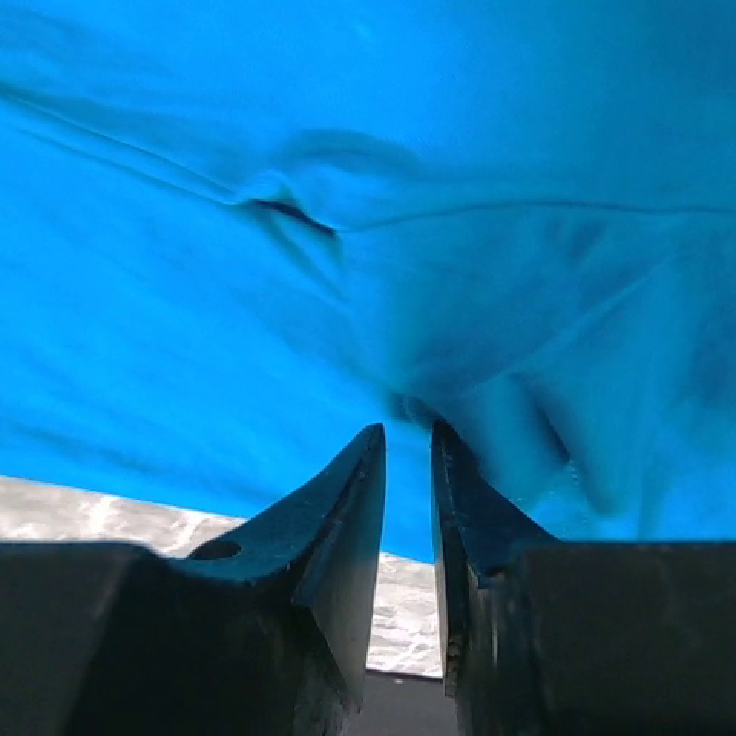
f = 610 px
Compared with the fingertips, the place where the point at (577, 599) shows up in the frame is lower.
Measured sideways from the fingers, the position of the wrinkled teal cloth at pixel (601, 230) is 4 cm to the right.
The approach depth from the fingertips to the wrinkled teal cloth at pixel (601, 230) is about 2 cm.
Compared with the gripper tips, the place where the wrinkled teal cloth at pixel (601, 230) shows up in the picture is higher.
